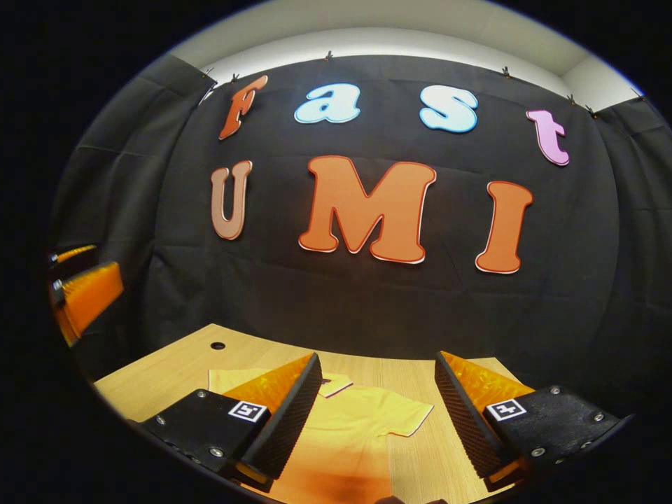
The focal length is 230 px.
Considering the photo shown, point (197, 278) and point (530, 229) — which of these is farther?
point (197, 278)

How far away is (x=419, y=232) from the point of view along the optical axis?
1.887ft

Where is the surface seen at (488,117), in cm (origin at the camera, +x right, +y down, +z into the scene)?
(46.7, -51.5, 48.2)

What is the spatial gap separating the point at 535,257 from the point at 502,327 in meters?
0.289

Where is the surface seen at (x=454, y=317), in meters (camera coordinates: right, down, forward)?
(0.354, 0.228, 0.587)

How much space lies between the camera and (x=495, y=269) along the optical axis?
0.533 metres

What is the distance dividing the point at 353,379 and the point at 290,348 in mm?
264

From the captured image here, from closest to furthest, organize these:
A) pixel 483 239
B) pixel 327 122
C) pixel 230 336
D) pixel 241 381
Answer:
pixel 241 381
pixel 483 239
pixel 327 122
pixel 230 336

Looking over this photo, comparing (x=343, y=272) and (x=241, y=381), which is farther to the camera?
(x=343, y=272)

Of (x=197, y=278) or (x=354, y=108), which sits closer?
(x=354, y=108)

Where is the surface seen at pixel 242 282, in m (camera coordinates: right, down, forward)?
(-0.332, 0.116, 0.737)

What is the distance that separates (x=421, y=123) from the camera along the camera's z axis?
0.539 metres

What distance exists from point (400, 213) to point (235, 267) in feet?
1.899

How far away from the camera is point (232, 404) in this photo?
66 mm

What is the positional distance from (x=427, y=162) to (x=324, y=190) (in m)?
0.304

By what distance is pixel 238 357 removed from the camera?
585 millimetres

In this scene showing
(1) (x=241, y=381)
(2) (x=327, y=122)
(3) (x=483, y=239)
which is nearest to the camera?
(1) (x=241, y=381)

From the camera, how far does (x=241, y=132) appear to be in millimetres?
661

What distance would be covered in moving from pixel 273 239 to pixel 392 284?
0.388 m

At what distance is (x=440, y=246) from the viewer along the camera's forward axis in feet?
1.858

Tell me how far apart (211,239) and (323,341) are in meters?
0.578

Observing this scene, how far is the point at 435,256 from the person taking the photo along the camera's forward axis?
1.883 feet

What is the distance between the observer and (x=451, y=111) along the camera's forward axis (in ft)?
1.681
